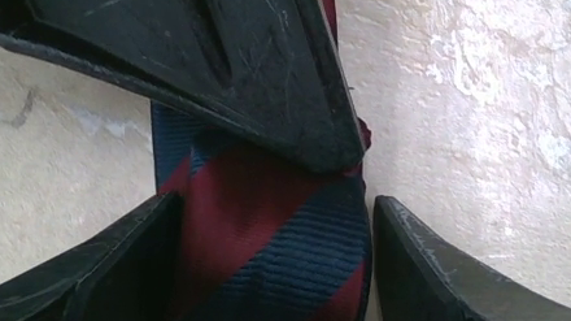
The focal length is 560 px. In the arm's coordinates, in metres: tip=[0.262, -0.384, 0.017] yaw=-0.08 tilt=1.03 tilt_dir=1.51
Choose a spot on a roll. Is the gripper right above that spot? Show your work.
Roll: at (271, 276)
Going straight down, the gripper lands at: (275, 207)
Gap right in the image ≈ 0.001 m
Gap up in the image ≈ -0.016 m
Image right, in the arm's axes = (cos(yaw), sin(yaw)) = (cos(-0.08), sin(-0.08)) = (0.997, -0.080)
Image up, in the arm's axes = (-sin(yaw), cos(yaw)) = (0.080, 0.997)
Move = gap right × image right + gap up × image up = 0.001 × (0.997, -0.080) + (-0.016) × (0.080, 0.997) = (0.000, -0.016) m
New position = tip + move = (0.262, -0.384) + (0.000, -0.016) = (0.262, -0.400) m
Distance to move = √(0.000² + (-0.016)²) = 0.016 m
Lined up (within 0.02 m)? 0.016 < 0.02, so yes
